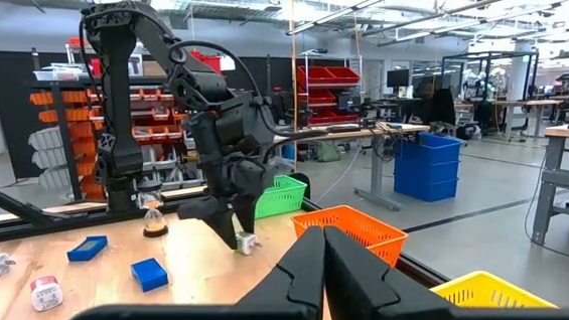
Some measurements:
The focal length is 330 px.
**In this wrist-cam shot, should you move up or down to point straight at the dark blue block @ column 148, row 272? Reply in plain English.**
Shift down.

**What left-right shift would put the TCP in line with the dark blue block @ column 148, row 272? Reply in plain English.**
Close to 21.1 cm to the left.

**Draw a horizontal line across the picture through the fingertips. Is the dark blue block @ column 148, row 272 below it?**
Yes.

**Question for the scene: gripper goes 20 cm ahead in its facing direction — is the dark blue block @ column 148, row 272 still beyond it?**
yes

